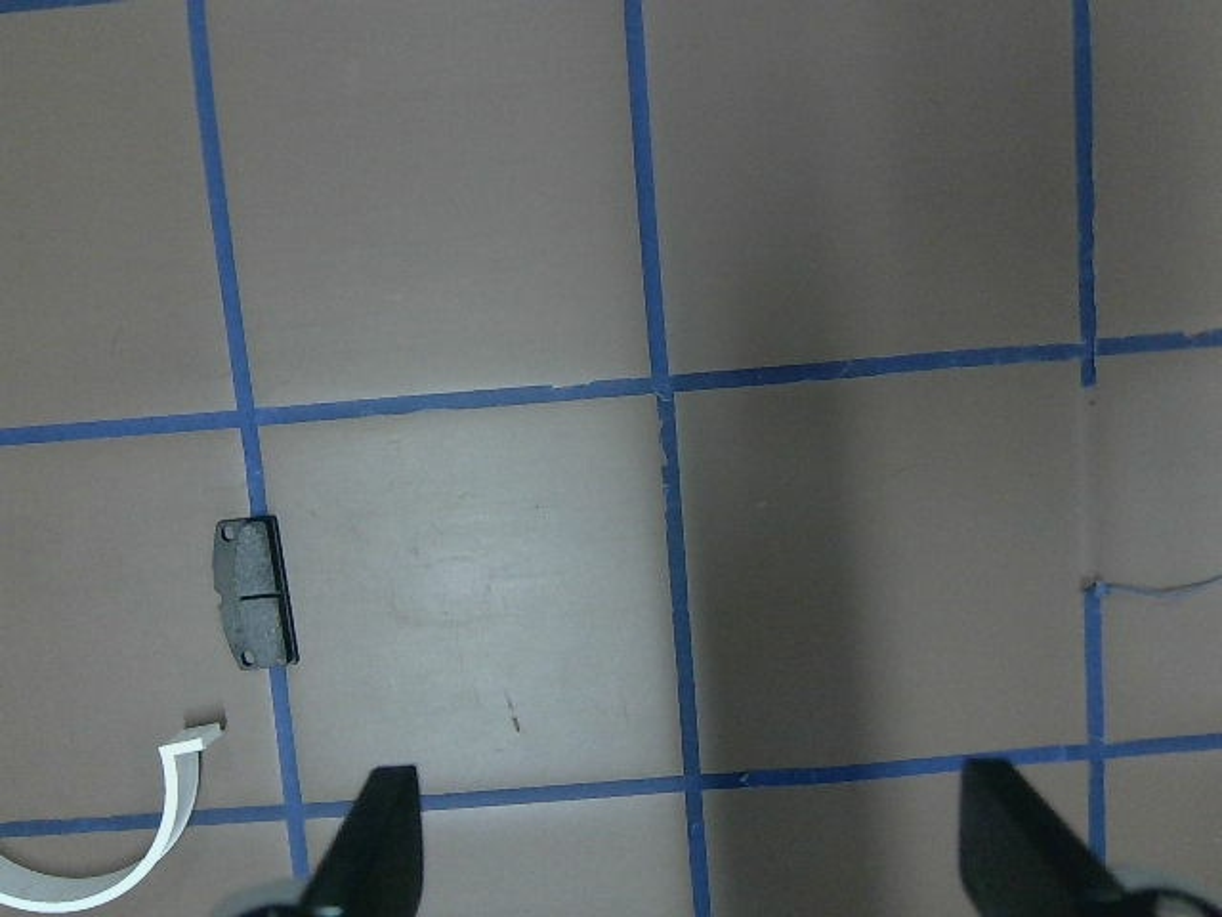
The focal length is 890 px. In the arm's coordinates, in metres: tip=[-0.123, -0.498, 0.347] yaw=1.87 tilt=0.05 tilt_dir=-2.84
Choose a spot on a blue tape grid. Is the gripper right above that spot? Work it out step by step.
Blue tape grid: pixel (663, 383)
Where the gripper would land: (643, 523)
Error right in the picture ~ 0.013 m
Error up in the picture ~ 0.081 m
Picture right, in the arm's axes = (cos(yaw), sin(yaw)) = (cos(1.87), sin(1.87)) = (-0.295, 0.956)
Picture up, in the arm's axes = (-sin(yaw), cos(yaw)) = (-0.956, -0.295)
Move = error right * picture right + error up * picture up = 0.013 * (-0.295, 0.956) + 0.081 * (-0.956, -0.295) = (-0.081, -0.011) m
Goal = tip + move = (-0.123, -0.498) + (-0.081, -0.011) = (-0.204, -0.509) m
Length of the move = sqrt((-0.081)**2 + (-0.011)**2) = 0.082 m
Lined up (within 0.02 m)? 0.082 >= 0.02, so no
